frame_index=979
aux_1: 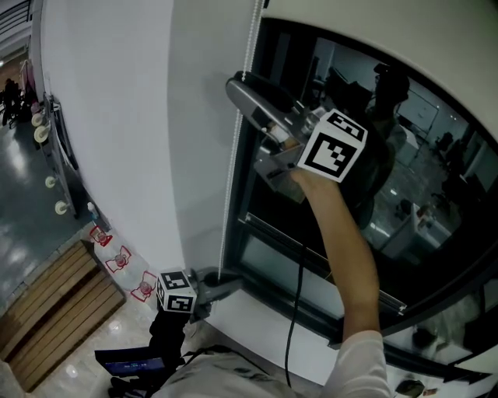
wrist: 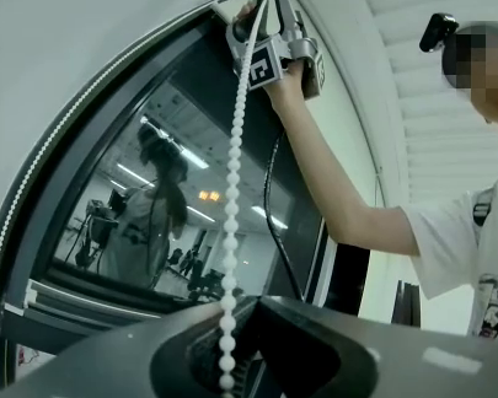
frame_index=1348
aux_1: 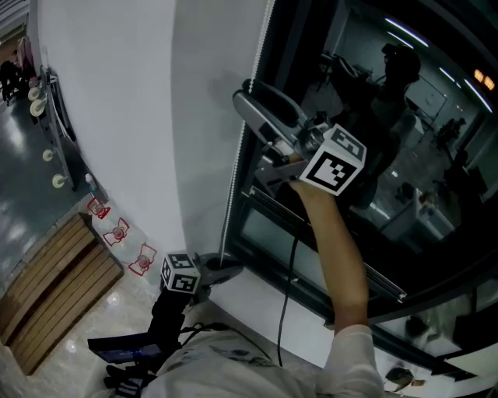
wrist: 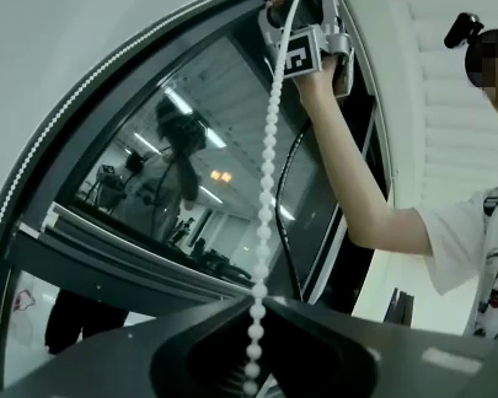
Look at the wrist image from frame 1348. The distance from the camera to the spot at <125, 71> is 0.214 m.
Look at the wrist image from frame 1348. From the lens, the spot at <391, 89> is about 0.972 m away.
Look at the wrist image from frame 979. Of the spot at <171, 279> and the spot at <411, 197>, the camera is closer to the spot at <171, 279>.
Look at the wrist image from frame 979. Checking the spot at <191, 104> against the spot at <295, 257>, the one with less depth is the spot at <191, 104>.
